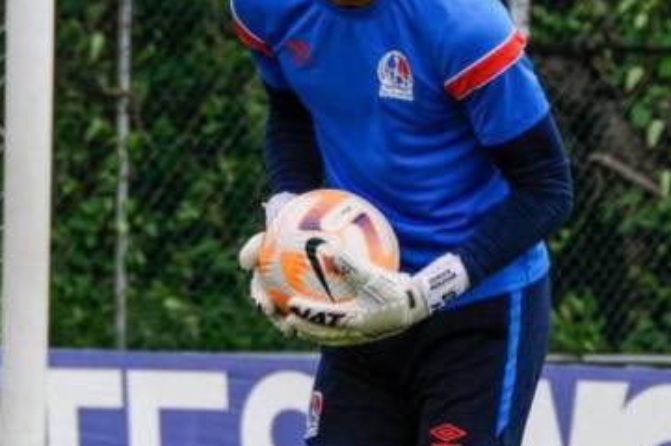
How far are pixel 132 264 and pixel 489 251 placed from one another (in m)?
13.8

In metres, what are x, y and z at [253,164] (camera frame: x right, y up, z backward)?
(-0.37, 0.26, -24.95)

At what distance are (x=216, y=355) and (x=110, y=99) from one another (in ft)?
7.41

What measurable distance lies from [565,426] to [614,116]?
2.86m

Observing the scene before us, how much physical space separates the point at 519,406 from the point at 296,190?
72 centimetres

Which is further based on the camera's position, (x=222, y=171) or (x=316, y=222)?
(x=222, y=171)

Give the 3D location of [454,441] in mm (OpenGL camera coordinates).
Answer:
(231, -424, -10714)

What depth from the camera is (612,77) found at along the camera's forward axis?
2537 cm

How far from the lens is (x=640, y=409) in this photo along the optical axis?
76.2 feet

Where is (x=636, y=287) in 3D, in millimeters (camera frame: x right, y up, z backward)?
(1379, -294, -25251)

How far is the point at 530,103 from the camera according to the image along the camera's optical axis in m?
10.8

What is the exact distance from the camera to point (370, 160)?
434 inches

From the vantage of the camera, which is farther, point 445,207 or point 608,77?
point 608,77

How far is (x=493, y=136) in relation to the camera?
10.8m

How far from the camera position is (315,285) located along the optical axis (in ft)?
34.7

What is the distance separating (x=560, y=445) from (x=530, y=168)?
1215cm

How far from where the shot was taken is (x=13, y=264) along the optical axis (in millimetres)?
16901

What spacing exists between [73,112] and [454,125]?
13851mm

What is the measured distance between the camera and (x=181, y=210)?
2467 cm

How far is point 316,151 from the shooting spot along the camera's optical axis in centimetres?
1151
